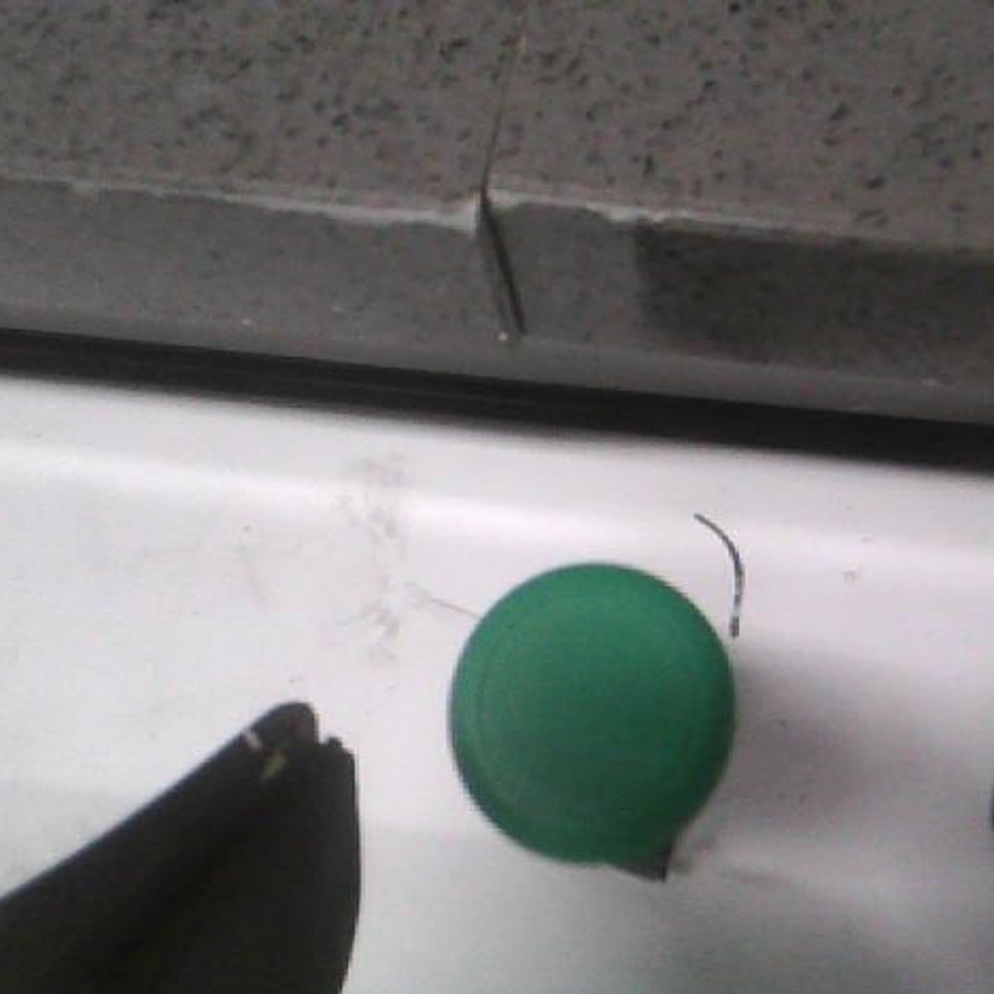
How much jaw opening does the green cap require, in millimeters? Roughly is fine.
38 mm.

